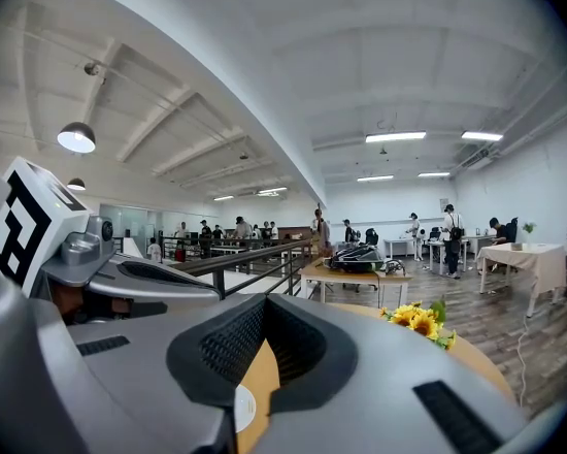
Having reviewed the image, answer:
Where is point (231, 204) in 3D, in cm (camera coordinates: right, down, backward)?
(-218.1, -93.0, -628.2)

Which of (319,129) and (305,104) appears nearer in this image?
(305,104)

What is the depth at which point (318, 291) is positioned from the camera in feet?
9.729

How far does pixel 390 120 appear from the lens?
2.843 meters

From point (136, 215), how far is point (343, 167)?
8047mm

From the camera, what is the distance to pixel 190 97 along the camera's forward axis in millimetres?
2162

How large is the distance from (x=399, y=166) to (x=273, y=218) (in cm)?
518.2

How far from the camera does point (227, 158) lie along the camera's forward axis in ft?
14.524

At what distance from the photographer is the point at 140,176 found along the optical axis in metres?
4.433

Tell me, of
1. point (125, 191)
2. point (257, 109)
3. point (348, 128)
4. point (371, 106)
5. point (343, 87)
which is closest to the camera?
point (257, 109)

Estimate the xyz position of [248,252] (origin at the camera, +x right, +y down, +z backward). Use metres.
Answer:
(-0.266, 0.197, -1.183)

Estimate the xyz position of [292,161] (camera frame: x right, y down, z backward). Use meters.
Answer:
(0.133, -0.927, -2.113)

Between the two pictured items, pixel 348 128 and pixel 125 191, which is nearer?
pixel 348 128

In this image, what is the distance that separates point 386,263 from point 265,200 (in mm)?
5539

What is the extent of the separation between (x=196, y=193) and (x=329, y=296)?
6359mm

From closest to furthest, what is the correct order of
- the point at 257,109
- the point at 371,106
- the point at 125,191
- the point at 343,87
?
the point at 257,109 < the point at 343,87 < the point at 371,106 < the point at 125,191

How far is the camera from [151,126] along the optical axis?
2486mm

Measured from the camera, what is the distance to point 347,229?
525.1 centimetres

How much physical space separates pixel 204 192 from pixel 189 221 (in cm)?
182.6

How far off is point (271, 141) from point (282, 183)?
447.0 centimetres

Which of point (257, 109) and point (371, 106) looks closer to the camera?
point (257, 109)

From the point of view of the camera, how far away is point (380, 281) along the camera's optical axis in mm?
1181

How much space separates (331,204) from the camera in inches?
250.41
